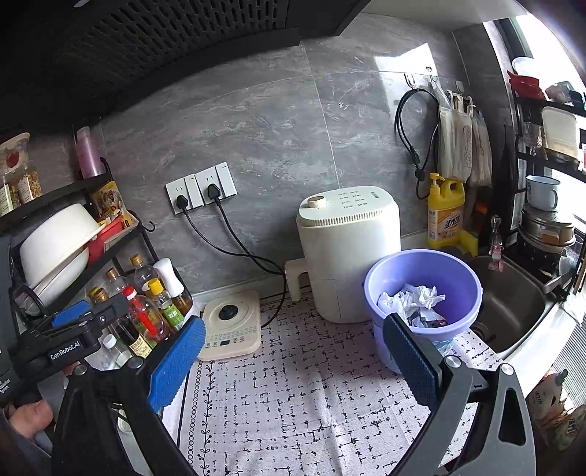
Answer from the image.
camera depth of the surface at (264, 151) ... 51 cm
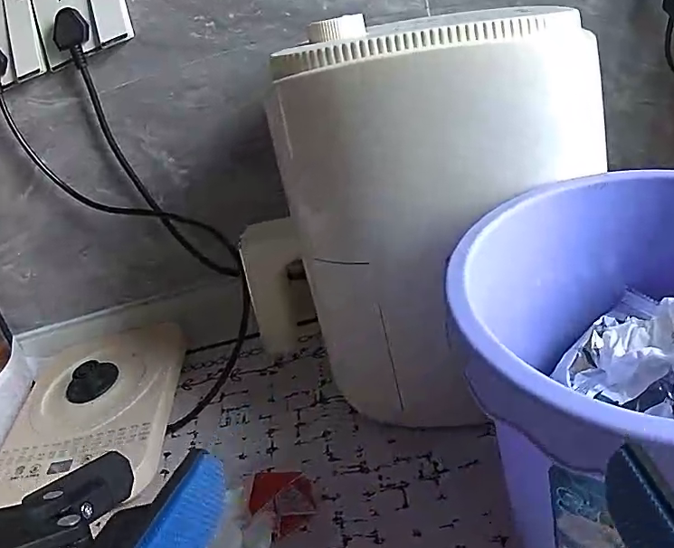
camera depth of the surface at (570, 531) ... 18 cm
